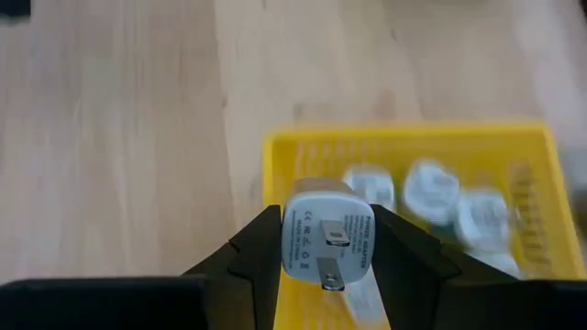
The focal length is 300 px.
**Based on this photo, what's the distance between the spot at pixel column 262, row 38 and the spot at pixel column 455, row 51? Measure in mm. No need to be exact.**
roughly 139 millimetres

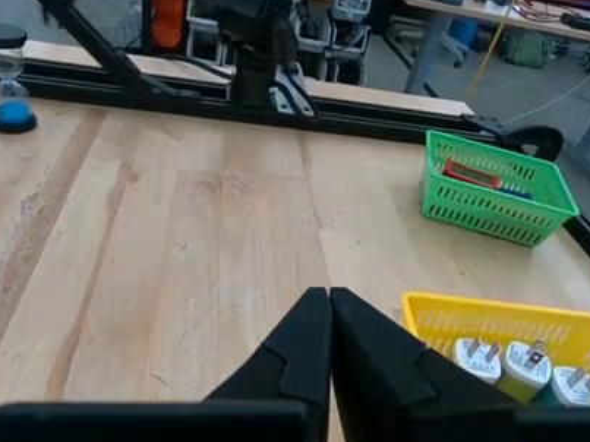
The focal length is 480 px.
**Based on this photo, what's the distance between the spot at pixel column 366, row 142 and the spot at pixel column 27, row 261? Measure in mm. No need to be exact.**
roughly 430 millimetres

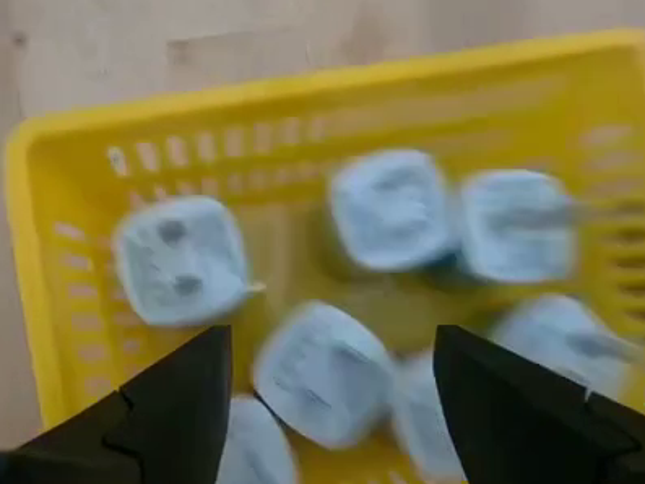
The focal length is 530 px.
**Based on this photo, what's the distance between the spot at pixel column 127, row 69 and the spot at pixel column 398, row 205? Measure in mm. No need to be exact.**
roughly 100 millimetres

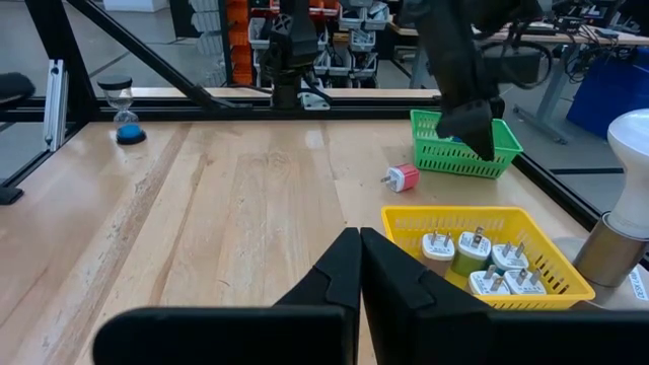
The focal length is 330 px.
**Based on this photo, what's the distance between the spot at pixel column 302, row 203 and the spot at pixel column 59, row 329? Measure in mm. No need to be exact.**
roughly 263 millimetres

